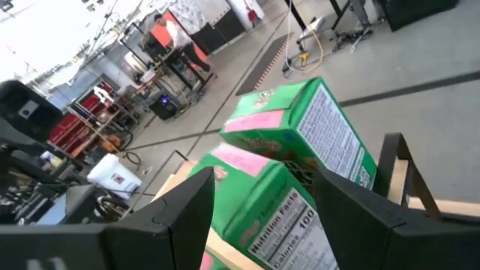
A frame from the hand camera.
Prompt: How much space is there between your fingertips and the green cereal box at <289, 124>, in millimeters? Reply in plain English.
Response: The green cereal box at <289, 124> lies roughly 36 mm from the fingertips.

